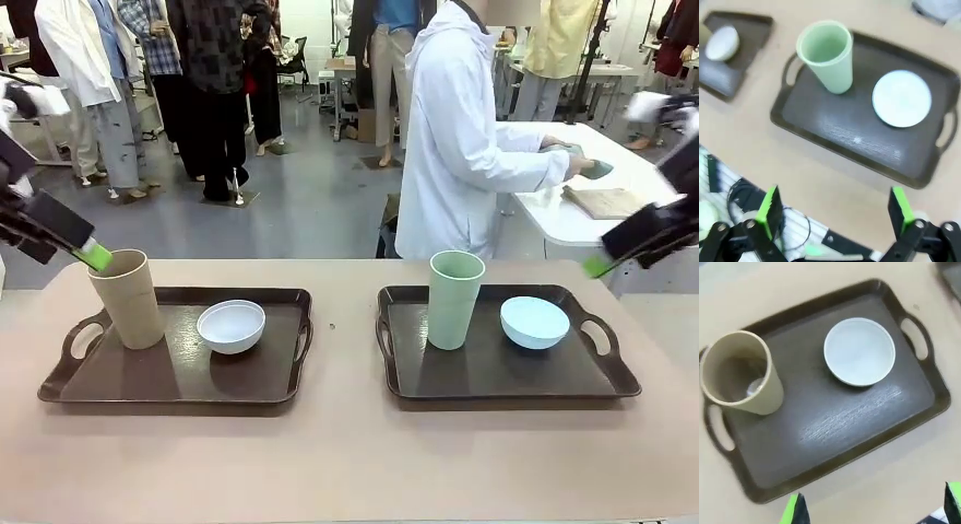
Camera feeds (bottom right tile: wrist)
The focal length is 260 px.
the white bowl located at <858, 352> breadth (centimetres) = 11.6
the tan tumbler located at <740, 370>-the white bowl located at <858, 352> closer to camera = tan tumbler
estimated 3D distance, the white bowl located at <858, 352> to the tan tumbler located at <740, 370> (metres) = 0.199
